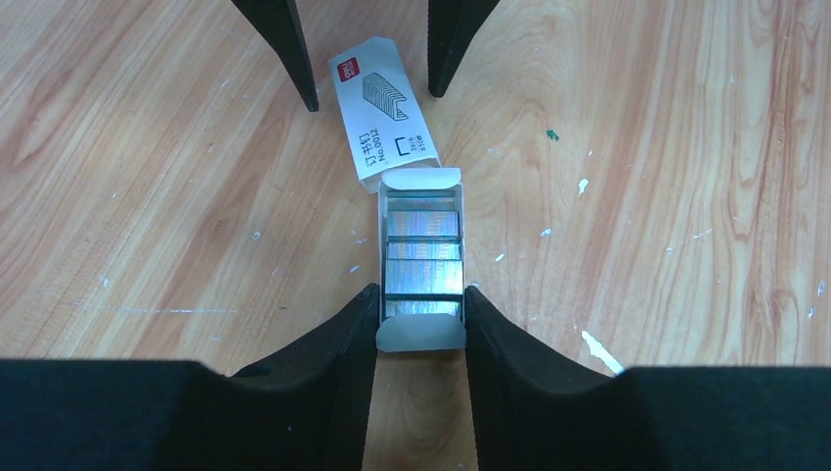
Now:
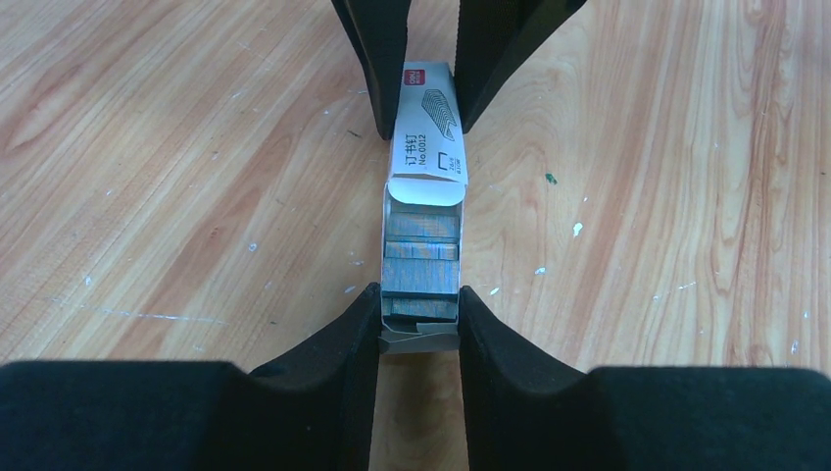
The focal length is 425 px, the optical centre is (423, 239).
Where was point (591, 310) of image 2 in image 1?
[601, 268]
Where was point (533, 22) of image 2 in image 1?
moved
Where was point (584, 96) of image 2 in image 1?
[584, 42]
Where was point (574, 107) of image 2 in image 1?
[574, 55]
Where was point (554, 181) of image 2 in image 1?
[555, 137]
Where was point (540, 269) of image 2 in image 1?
[546, 230]
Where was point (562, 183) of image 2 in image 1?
[565, 139]
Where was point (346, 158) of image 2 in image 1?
[340, 136]
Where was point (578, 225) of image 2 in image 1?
[584, 181]
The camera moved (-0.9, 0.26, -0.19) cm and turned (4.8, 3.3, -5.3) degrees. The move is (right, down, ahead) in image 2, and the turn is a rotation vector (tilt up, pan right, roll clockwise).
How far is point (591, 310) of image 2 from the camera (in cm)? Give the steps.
Match in image 1: (601, 268)
Lens distortion: small
Without the rotation = (601, 268) rotated by (-4.8, -3.3, 5.3) degrees = (570, 318)
Shift in x = 570 - 591 = -21 px
Pixels from centre = 570 - 423 = 147 px
Depth = (focal length * move right - pixels from centre * move ahead) / shift = (425 * (-0.9) - 147 * (-0.19)) / (-21) = (-382.5 - (-27.93)) / (-21) = -354.57 / (-21) = 16.9 cm
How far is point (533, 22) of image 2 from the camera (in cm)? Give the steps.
Match in image 1: it moved, so can't triangulate
Depth by eye ≈ 12.3 cm
